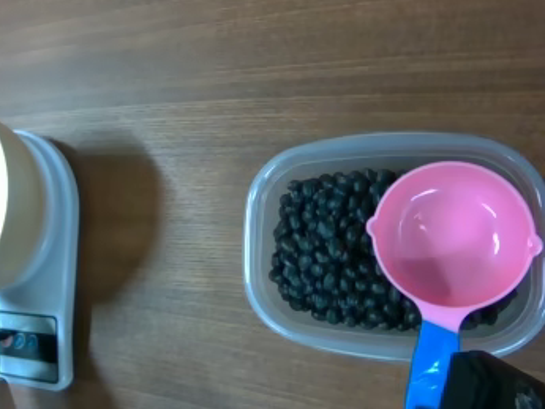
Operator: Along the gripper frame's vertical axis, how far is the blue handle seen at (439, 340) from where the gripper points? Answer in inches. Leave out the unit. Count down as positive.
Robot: 4.0
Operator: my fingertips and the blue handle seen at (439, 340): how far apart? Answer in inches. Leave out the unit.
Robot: 7.7
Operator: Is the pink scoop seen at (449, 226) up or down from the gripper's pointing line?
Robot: down
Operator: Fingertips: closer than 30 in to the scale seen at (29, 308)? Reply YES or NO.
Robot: YES
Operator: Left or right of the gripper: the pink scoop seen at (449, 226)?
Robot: right
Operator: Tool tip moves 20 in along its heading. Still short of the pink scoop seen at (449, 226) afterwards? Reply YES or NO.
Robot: NO
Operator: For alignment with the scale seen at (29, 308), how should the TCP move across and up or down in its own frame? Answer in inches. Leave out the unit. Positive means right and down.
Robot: (-6.1, 7.8)
